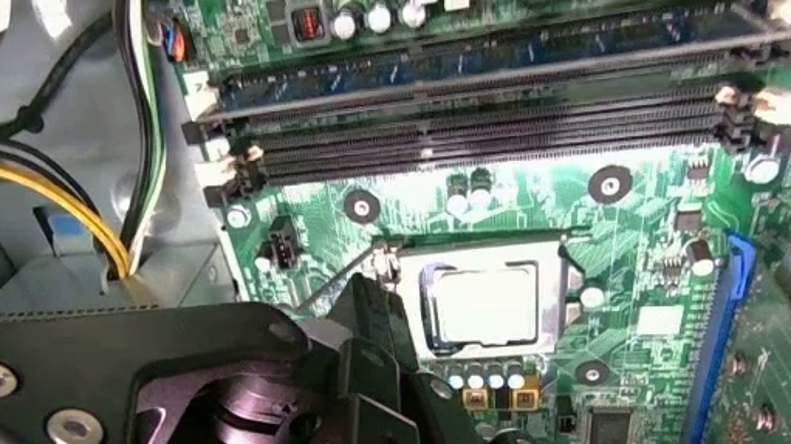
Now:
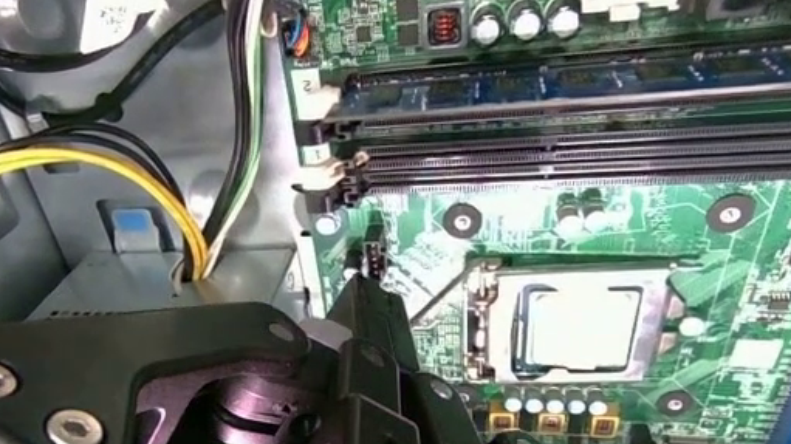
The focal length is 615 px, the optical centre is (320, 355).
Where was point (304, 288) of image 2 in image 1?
[232, 280]
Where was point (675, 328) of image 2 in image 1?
[577, 299]
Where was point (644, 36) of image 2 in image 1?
[499, 20]
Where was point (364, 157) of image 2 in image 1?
[258, 151]
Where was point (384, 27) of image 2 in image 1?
[260, 28]
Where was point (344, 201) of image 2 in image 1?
[241, 195]
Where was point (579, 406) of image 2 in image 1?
[498, 380]
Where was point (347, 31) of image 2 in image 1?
[227, 35]
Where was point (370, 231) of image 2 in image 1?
[276, 221]
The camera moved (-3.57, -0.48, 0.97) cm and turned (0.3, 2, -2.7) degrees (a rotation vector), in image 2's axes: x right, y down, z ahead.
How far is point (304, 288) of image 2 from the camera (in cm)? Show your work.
Same point in image 1: (232, 280)
Lens distortion: small
Corrected for the turn = (232, 280) rotated by (-0.3, -2, 2.7) degrees = (214, 278)
Disparity in x = 214 - 304 = -90 px
Pixels from centre = 214 - 320 = -106 px
Depth = (focal length * move right - pixels from centre * move ahead) / disparity = (615 * (-3.57) - (-106) * 0.97) / (-90) = (-2195.55 - (-102.82)) / (-90) = -2092.73 / (-90) = 23.3 cm
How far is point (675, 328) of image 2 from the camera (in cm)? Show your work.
Same point in image 1: (577, 299)
Lens distortion: small
Corrected for the turn = (577, 299) rotated by (-0.3, -2, 2.7) degrees = (554, 314)
Disparity in x = 554 - 675 = -121 px
Pixels from centre = 554 - 320 = 234 px
Depth = (focal length * move right - pixels from centre * move ahead) / disparity = (615 * (-3.57) - 234 * 0.97) / (-121) = (-2195.55 - 226.98) / (-121) = -2422.53 / (-121) = 20.0 cm
